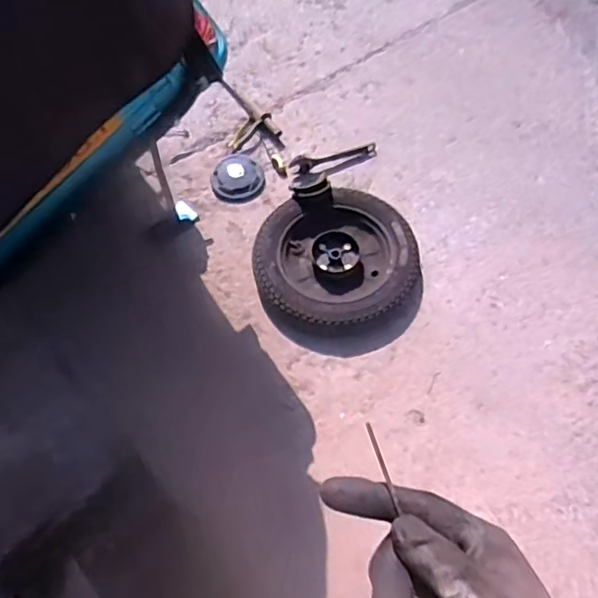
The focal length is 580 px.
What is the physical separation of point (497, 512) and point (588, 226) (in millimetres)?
870

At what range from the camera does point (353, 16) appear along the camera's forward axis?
223.0 centimetres

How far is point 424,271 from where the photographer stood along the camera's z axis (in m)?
1.632

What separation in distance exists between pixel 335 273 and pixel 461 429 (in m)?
0.517

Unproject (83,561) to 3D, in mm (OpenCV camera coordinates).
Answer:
(-482, 586, 1288)

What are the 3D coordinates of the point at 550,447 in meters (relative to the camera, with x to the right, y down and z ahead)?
(0.602, 0.356, 1.380)

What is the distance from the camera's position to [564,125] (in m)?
1.896

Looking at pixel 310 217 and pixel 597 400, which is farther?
pixel 310 217

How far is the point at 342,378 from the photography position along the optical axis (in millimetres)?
1473

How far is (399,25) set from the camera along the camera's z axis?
7.243ft

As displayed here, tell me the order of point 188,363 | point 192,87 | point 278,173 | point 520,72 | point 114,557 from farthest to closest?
point 520,72
point 278,173
point 188,363
point 114,557
point 192,87

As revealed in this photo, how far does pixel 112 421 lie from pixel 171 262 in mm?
474

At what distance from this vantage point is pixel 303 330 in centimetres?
151.7

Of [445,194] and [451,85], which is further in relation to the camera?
[451,85]

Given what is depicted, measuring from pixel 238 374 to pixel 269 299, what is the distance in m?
0.212

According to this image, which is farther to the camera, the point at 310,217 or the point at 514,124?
the point at 514,124

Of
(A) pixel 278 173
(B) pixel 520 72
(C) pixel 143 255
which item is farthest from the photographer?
(B) pixel 520 72

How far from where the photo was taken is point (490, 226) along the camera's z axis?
1.694 meters

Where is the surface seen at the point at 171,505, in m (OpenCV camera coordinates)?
(-0.305, 0.492, 1.377)

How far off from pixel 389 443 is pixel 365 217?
2.040ft

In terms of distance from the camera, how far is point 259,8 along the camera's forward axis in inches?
88.25

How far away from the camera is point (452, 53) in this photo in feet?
6.910

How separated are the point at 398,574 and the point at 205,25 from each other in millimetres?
992
